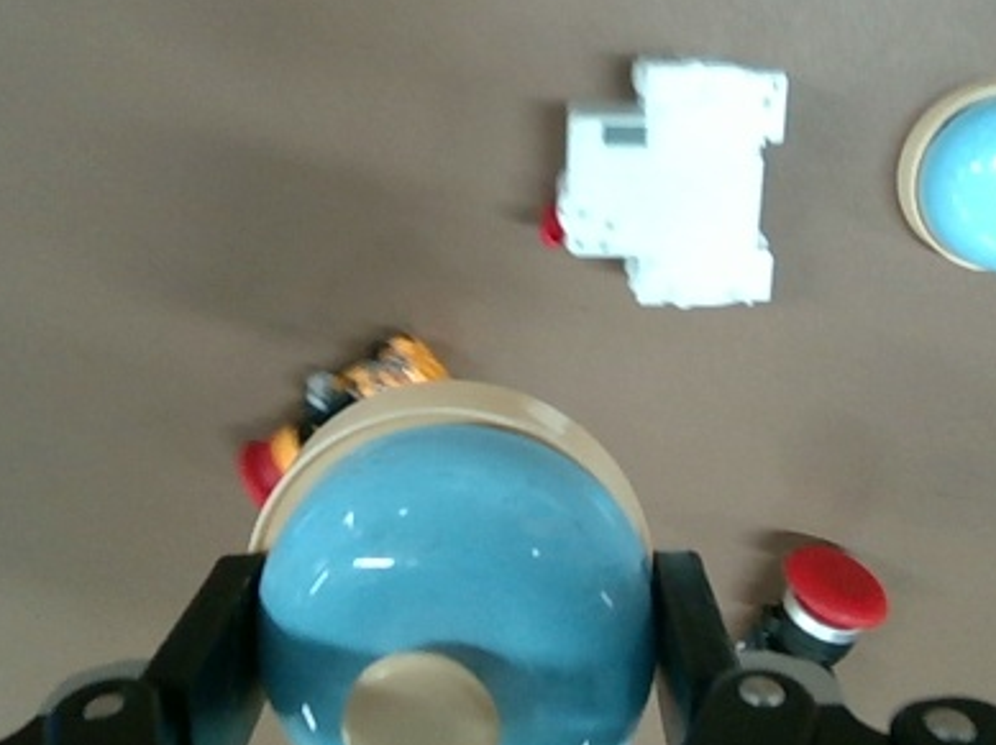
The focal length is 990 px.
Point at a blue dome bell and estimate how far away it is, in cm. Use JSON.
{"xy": [444, 641], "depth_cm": 12.4}
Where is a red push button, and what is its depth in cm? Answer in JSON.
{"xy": [830, 592], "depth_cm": 35.3}
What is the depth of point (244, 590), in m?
0.142
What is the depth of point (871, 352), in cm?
36.0
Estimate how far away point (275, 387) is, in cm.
37.0
